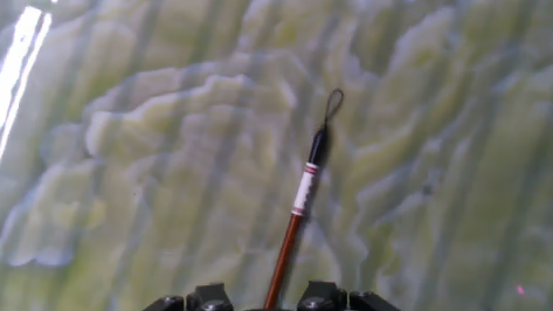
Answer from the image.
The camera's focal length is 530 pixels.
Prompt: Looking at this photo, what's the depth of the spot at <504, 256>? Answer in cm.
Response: 35.4 centimeters.

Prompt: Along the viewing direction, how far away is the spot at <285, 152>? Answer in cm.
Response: 36.1 centimeters.

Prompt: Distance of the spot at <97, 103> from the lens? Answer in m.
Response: 0.368 meters.

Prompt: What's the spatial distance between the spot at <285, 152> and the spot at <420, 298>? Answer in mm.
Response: 133 millimeters.

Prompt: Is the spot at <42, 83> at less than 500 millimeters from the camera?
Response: Yep.

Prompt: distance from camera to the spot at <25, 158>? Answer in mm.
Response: 370 millimeters.

